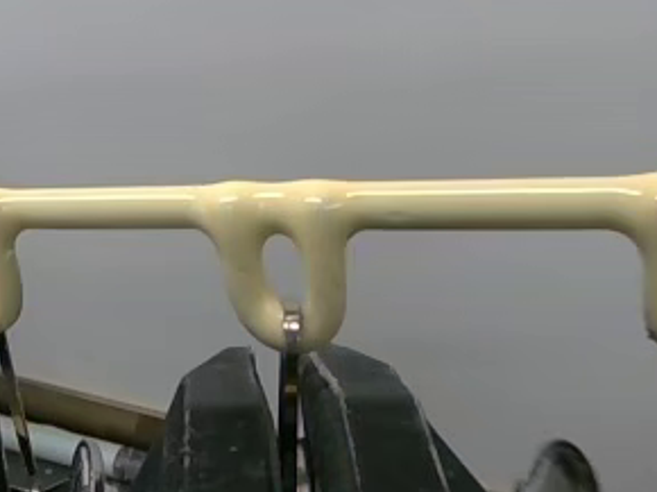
the spot at pixel (408, 427) depth value - 3 inches
depth to the spot at pixel (205, 406) - 3 inches
depth reading for the spot at pixel (615, 196) - 4 inches
the spot at pixel (433, 191) z distance from camera - 4 inches
the spot at pixel (633, 207) depth estimate - 4 inches
